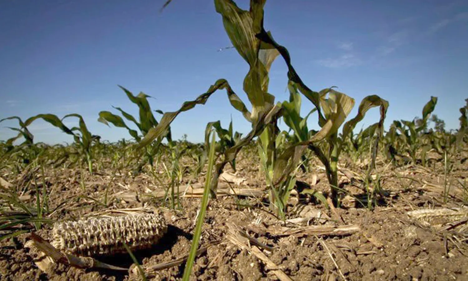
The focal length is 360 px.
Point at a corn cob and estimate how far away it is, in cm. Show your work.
Pixel: (108, 234)
Endpoints: (53, 239), (166, 227)
Size in the image = √((166 - 53)² + (239 - 227)²) = 114 px
Physical size ≈ 14.8 cm
Distance = focal length · physical size / size in the image = 360 · 14.8 / 114 = 46.7 cm
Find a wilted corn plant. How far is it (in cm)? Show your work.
Pixel: (141, 125)
Endpoints: (119, 86), (158, 149)
Size in the image = √((158 - 119)² + (149 - 86)²) = 74 px
Physical size ≈ 22.3 cm
Distance = focal length · physical size / size in the image = 360 · 22.3 / 74 = 108.5 cm
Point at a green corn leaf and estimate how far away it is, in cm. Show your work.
Pixel: (191, 105)
Endpoints: (138, 145), (233, 92)
Size in the image = √((233 - 138)² + (145 - 92)²) = 109 px
Physical size ≈ 18.6 cm
Distance = focal length · physical size / size in the image = 360 · 18.6 / 109 = 61.4 cm
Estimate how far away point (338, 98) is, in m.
0.601
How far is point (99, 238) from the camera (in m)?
0.453
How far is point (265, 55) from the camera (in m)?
0.667
